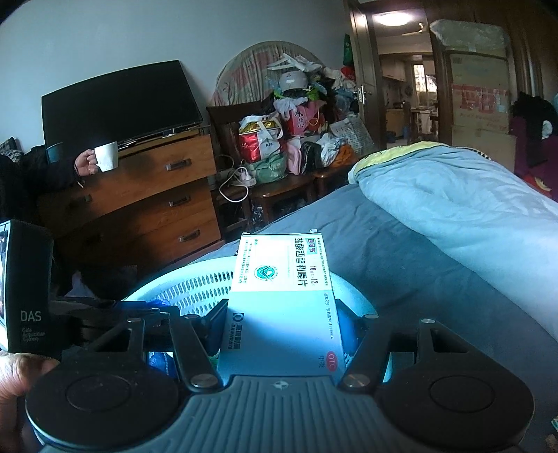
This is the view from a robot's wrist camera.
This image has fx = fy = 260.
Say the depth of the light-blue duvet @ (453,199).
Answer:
55.5 cm
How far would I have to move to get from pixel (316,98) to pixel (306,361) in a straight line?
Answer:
181.8 cm
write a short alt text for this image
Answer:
A black gripper holds a white box with a teal logo in a cluttered bedroom.
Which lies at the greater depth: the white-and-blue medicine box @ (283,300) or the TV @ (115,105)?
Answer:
the TV
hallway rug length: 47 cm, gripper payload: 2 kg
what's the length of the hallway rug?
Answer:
The hallway rug is 47 cm long.
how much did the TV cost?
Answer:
Can't tell from the photo.
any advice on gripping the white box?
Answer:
Squeeze gently so it doesn't crush.
